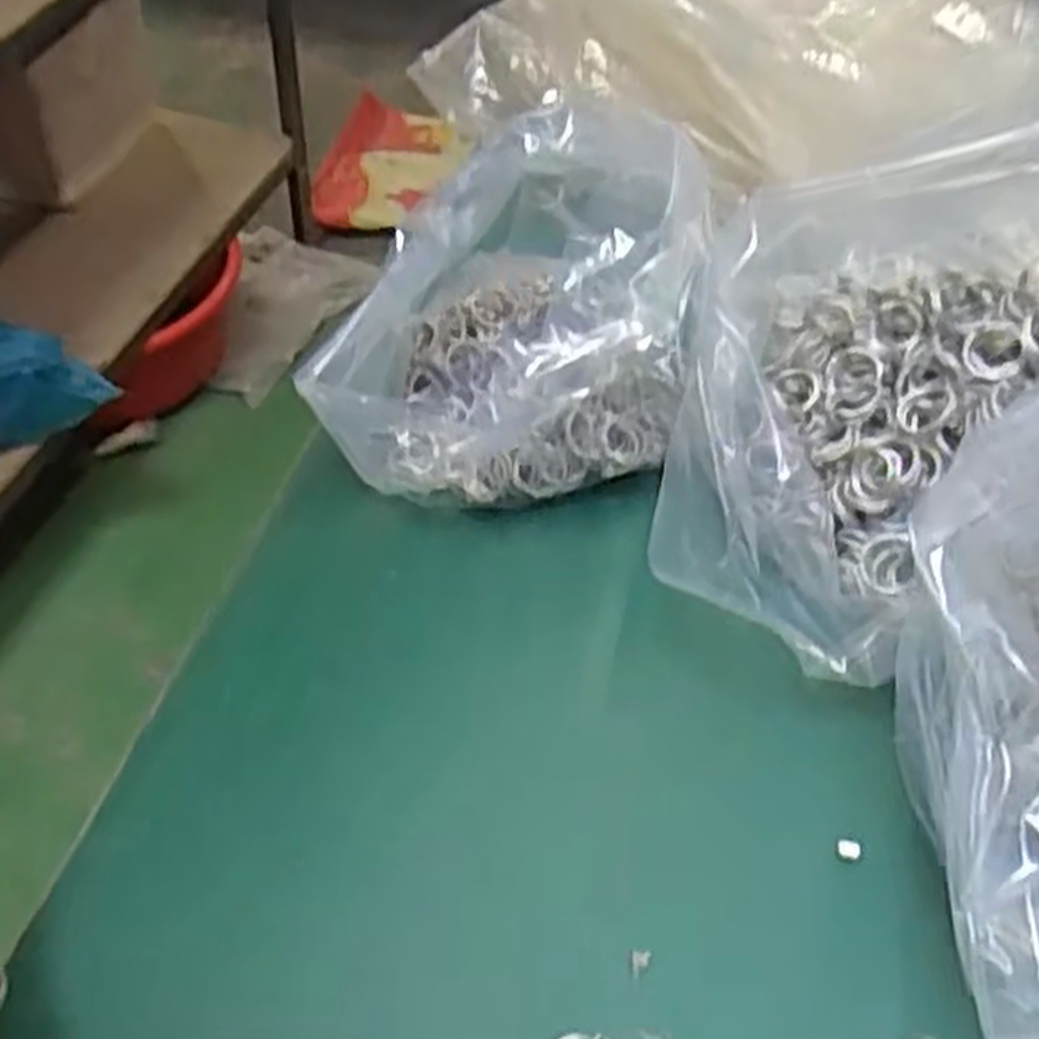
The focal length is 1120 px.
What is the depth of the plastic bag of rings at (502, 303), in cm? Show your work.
Edges: (295, 374), (680, 374)
True size ~ 15.3 cm
Apparent size = 680 - 295 = 385 px
Depth = focal length * true size / apparent size = 1120 * 15.3 / 385 = 44.5 cm
